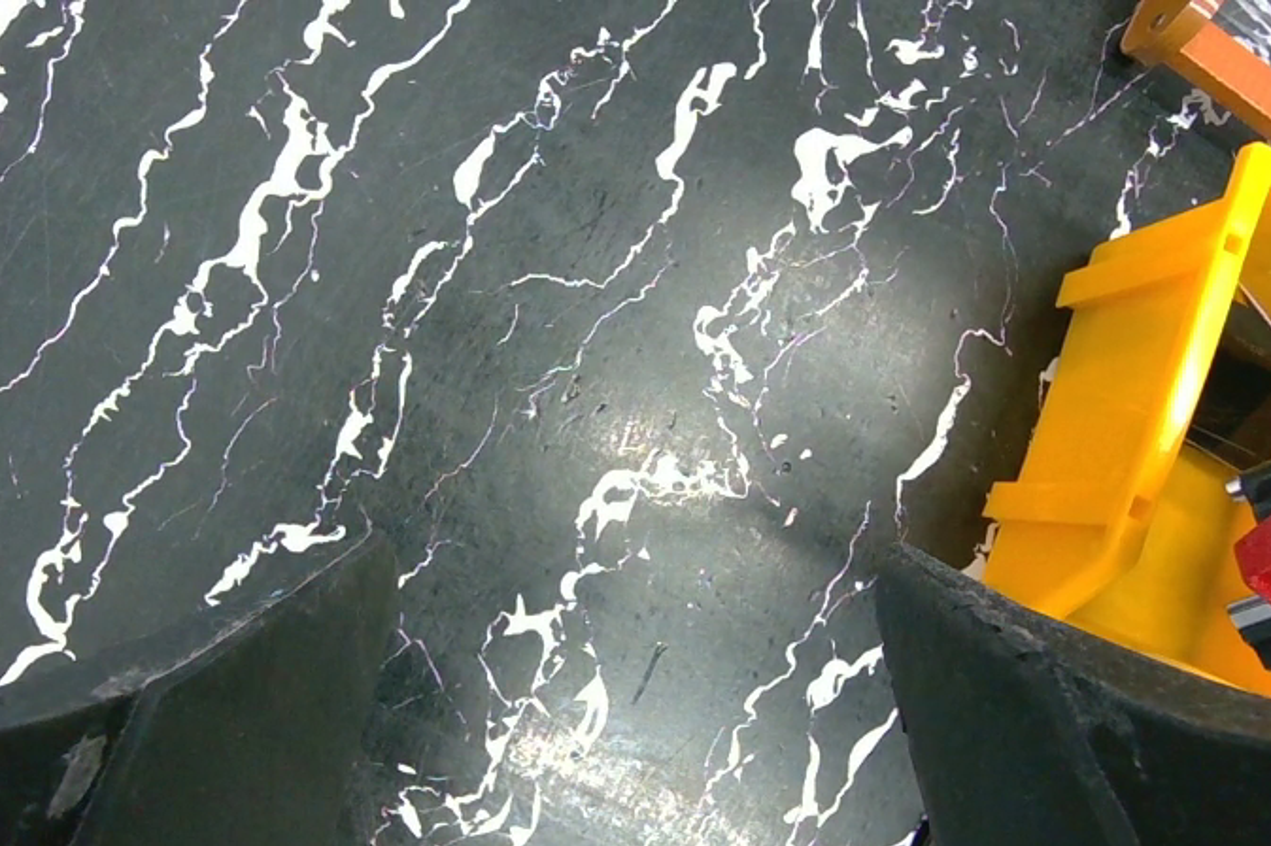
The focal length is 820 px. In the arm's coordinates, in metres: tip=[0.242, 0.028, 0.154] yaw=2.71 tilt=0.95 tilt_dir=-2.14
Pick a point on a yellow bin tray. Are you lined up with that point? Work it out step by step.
Yellow bin tray: pixel (1120, 518)
Where the gripper would land if lowered straight down: (560, 536)
Gap right in the image ~ 0.157 m
Gap up in the image ~ 0.006 m
Image right, in the arm's axes = (cos(yaw), sin(yaw)) = (cos(2.71), sin(2.71)) = (-0.908, 0.418)
Image up, in the arm's axes = (-sin(yaw), cos(yaw)) = (-0.418, -0.908)
Move = gap right * image right + gap up * image up = 0.157 * (-0.908, 0.418) + 0.006 * (-0.418, -0.908) = (-0.145, 0.060) m
Goal = tip + move = (0.242, 0.028) + (-0.145, 0.060) = (0.097, 0.088) m
Length of the move = sqrt((-0.145)**2 + 0.060**2) = 0.157 m
Lined up (within 0.02 m)? 0.157 >= 0.02, so no
